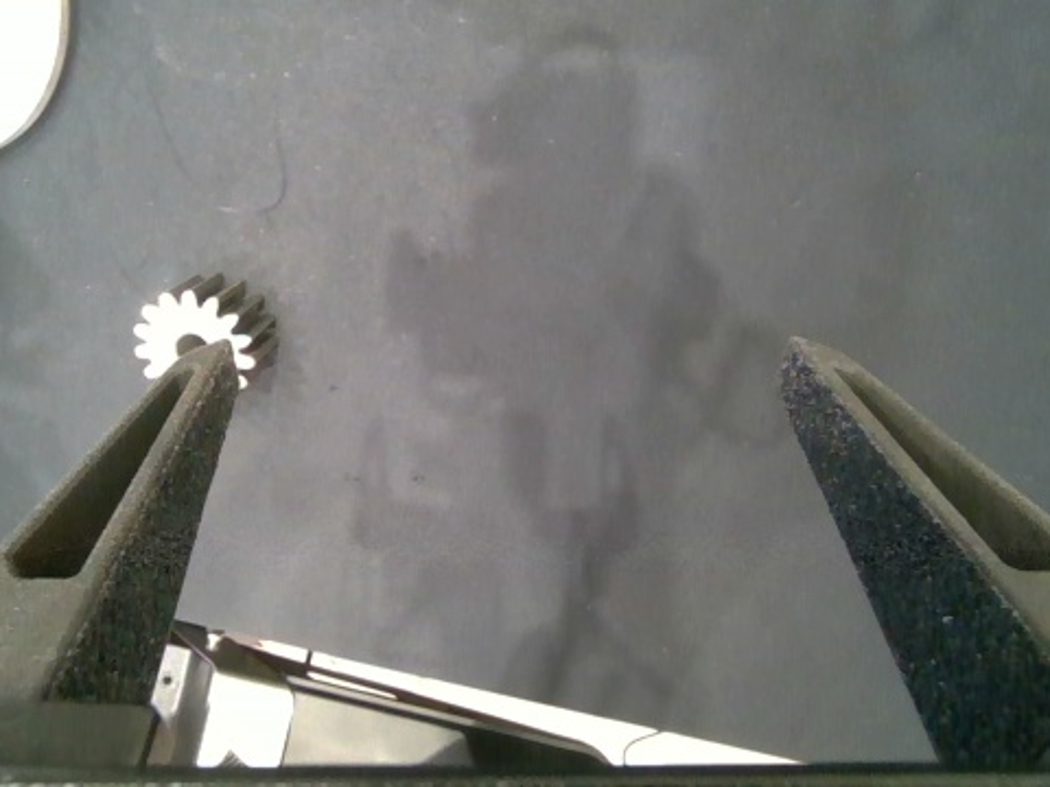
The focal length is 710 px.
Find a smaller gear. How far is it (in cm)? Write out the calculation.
Pixel: (202, 315)
Edge pixels: (143, 322), (276, 337)
Apparent size = √((276 − 143)² + (337 − 322)²) = 134 px
Actual size ≈ 5.3 cm
Distance = focal length × actual size ÷ apparent size = 710 × 5.3 ÷ 134 = 28.1 cm
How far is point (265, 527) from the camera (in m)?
0.354
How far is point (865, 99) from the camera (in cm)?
24.7
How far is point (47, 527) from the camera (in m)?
0.084
